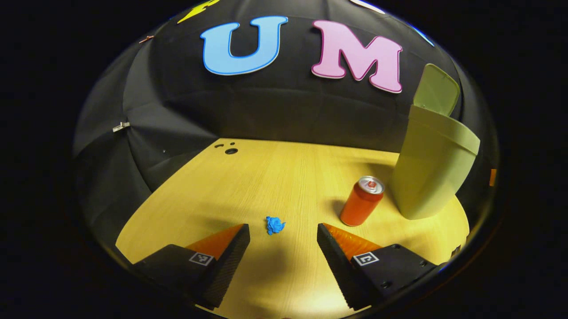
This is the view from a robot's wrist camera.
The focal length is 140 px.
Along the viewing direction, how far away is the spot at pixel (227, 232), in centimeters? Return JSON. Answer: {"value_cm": 12.1}
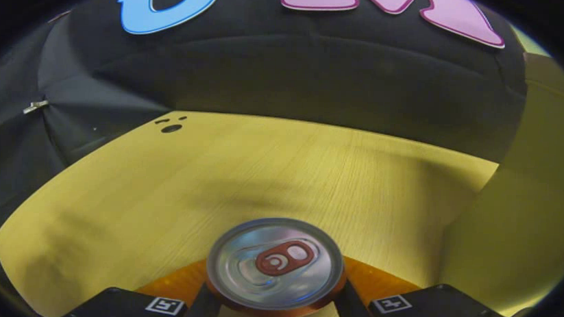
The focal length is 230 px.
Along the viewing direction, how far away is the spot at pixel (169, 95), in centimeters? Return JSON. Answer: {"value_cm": 60.1}
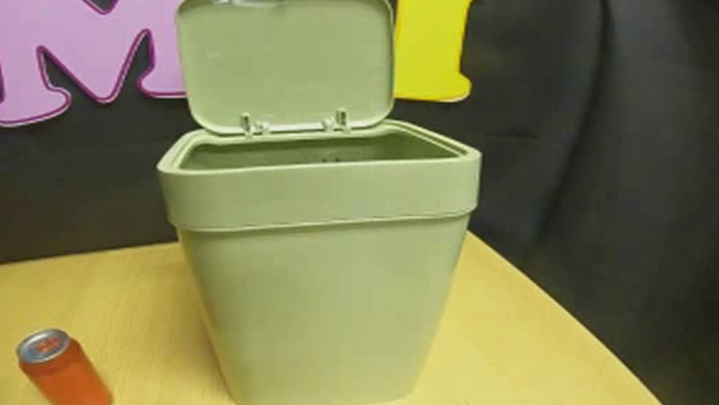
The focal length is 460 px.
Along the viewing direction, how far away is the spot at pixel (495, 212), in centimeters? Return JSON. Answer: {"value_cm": 92.0}
